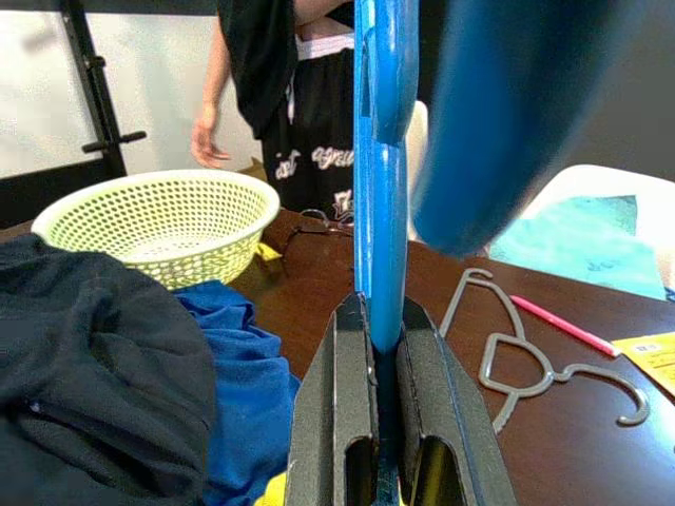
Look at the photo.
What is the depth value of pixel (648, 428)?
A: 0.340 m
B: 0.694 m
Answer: A
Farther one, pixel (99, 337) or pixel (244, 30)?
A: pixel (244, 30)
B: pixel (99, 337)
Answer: A
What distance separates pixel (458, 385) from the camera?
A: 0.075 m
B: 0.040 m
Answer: A
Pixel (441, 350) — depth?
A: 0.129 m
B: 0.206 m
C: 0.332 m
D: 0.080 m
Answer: D
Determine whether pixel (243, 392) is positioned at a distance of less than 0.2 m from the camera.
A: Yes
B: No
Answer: B
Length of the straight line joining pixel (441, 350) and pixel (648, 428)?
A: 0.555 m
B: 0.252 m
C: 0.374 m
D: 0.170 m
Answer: C
